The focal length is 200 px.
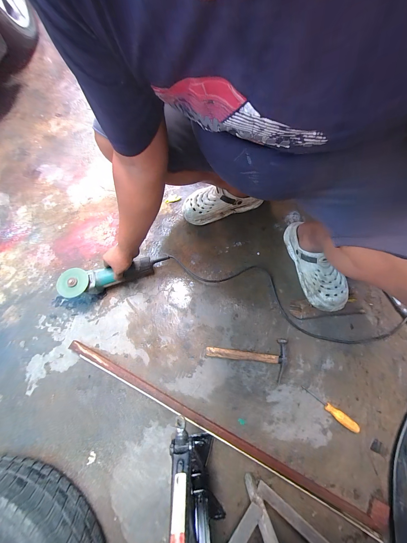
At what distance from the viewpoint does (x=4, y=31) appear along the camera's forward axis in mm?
1046

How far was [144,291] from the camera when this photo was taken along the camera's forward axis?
0.68m

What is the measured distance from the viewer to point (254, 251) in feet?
2.33

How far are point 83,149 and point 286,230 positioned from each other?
3.085ft

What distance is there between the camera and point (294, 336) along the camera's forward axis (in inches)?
24.60

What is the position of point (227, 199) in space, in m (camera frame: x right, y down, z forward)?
(0.081, -0.239, 0.684)

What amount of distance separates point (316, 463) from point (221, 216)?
763 millimetres

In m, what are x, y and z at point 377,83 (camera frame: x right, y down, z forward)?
(0.131, -0.141, 0.154)

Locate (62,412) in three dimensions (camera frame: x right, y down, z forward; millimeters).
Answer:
(-393, 393, 572)

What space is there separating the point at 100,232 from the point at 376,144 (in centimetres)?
78.4

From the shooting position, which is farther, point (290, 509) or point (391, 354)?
point (391, 354)

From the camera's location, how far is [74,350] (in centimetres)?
60.8

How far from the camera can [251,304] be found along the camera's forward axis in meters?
0.66

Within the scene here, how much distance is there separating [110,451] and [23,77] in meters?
1.85

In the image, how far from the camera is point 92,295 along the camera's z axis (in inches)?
26.60

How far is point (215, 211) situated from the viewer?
0.71 m

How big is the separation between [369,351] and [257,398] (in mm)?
358

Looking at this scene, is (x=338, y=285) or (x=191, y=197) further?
(x=191, y=197)

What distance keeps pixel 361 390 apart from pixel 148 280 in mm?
710

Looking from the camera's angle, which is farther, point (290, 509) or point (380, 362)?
point (380, 362)

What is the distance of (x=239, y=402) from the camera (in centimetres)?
57.6
